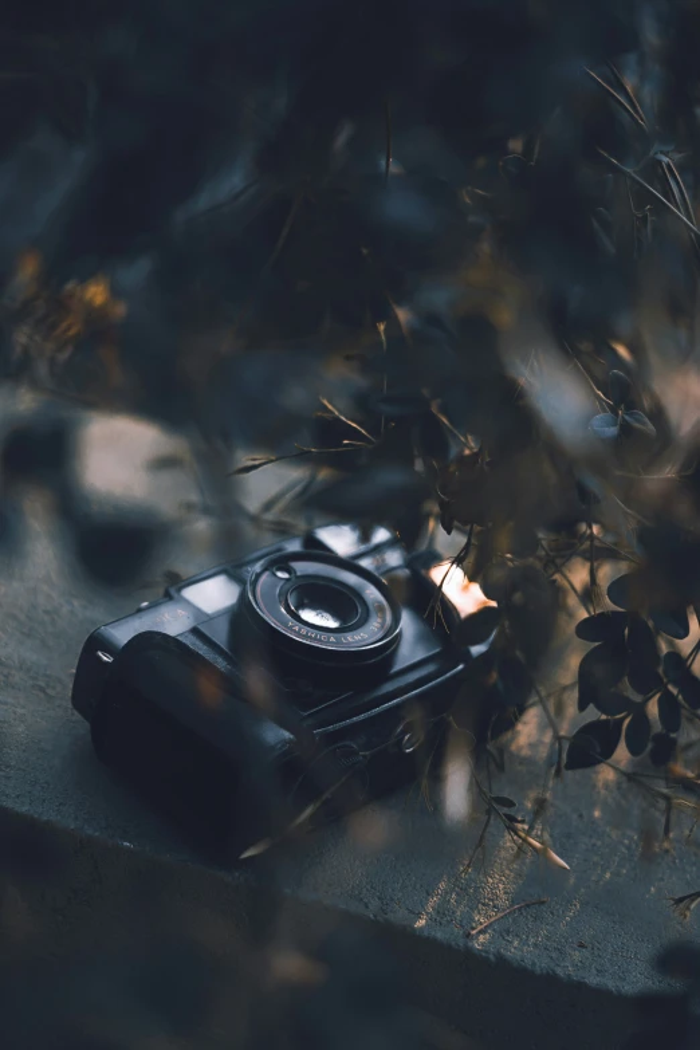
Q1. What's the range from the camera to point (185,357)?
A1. Approx. 366 mm

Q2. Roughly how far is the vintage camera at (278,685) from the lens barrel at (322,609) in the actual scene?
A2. Approx. 45 mm

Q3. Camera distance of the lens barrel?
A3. Approx. 557 mm

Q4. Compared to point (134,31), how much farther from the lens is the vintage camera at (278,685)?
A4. Approx. 160 mm

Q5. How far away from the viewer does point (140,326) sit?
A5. Approx. 368 mm

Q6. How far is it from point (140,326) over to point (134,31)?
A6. Approx. 61 mm

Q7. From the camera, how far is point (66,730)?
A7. Approx. 586 mm

